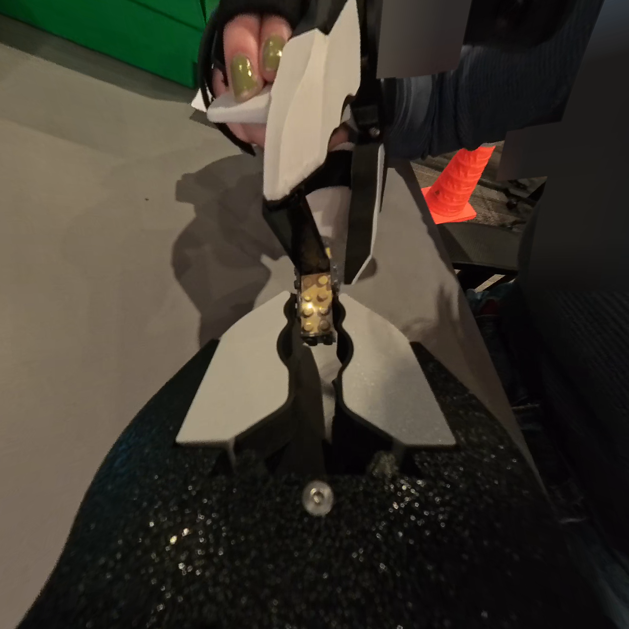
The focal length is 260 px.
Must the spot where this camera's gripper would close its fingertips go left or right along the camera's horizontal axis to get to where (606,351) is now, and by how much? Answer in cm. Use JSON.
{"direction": "right", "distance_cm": 18.6}

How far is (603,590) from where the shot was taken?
0.649ft

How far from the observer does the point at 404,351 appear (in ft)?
0.30

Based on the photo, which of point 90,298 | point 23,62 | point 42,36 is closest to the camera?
point 90,298

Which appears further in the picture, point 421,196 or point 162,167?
point 421,196

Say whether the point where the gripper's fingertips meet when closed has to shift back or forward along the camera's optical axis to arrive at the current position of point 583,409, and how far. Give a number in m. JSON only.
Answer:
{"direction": "forward", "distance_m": 0.048}

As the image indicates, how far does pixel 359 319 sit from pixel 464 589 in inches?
3.06

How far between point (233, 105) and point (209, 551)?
0.14 m

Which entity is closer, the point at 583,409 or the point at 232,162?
the point at 583,409

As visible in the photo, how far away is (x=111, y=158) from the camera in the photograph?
197 mm

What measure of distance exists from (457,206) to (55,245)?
176.2cm

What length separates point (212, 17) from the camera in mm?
127

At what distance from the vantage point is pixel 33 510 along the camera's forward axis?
101 mm

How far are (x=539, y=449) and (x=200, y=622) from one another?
288 millimetres

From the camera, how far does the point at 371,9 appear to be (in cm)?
11.6

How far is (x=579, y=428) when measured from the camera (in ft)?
0.64

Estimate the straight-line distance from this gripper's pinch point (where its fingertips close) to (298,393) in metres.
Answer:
0.06

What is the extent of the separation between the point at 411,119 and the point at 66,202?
0.32 metres

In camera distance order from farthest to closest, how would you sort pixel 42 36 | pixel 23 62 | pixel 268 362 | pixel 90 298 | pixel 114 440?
1. pixel 42 36
2. pixel 23 62
3. pixel 90 298
4. pixel 114 440
5. pixel 268 362

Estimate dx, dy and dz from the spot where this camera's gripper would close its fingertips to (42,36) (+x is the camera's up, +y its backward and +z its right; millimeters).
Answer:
(245, -97, -249)

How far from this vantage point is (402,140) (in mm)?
302

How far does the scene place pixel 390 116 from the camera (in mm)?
168

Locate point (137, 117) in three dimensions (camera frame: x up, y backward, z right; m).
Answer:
(0.170, -0.228, -0.153)

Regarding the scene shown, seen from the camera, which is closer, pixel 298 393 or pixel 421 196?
pixel 298 393

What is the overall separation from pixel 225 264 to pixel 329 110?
11.7cm

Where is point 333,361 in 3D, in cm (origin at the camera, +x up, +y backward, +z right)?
(-3.1, -17.2, 1.2)

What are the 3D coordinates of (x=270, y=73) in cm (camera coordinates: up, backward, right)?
(9.1, -10.0, -1.7)
